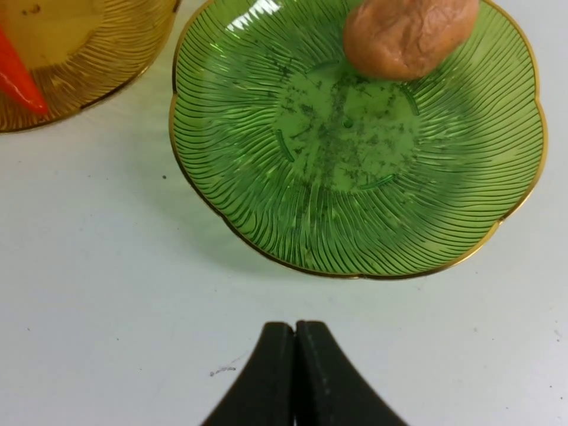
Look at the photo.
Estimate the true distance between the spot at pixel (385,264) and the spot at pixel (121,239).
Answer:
around 18.0 centimeters
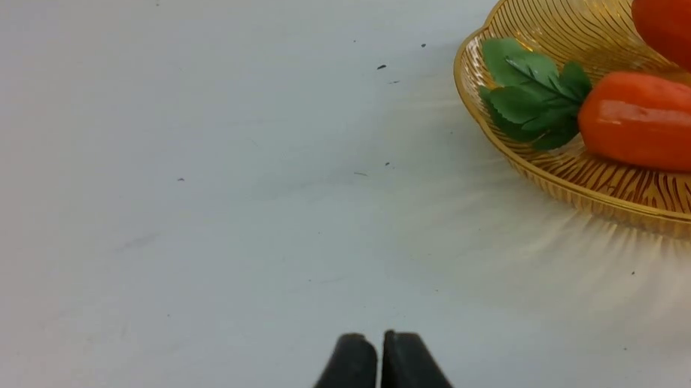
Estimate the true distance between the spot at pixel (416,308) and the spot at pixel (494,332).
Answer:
around 3.3 centimeters
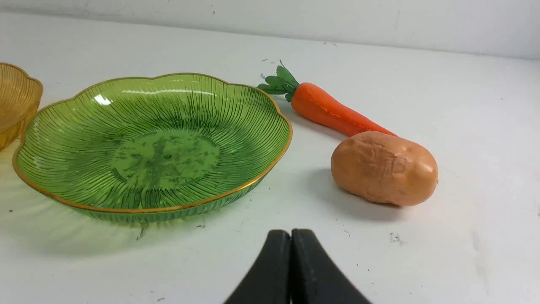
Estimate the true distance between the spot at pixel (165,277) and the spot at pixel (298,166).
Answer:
around 17.8 centimeters
